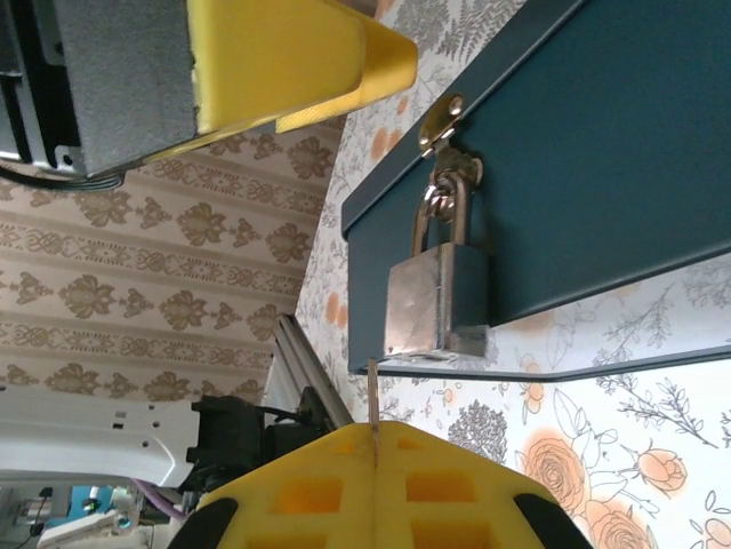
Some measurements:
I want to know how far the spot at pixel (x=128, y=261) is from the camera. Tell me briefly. I'd estimate 25.9 inches.
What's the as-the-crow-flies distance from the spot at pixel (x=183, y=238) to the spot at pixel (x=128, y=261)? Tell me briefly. Roughly 3.3 inches.
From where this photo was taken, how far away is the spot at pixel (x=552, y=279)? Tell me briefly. The camera is 3.6 inches from the spot at pixel (x=552, y=279).
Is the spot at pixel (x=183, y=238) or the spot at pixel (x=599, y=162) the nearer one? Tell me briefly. I'd say the spot at pixel (x=599, y=162).
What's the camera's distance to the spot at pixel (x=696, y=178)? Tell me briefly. The camera is 2.7 inches from the spot at pixel (x=696, y=178).
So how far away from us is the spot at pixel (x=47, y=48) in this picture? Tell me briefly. Maybe 4.0 inches.
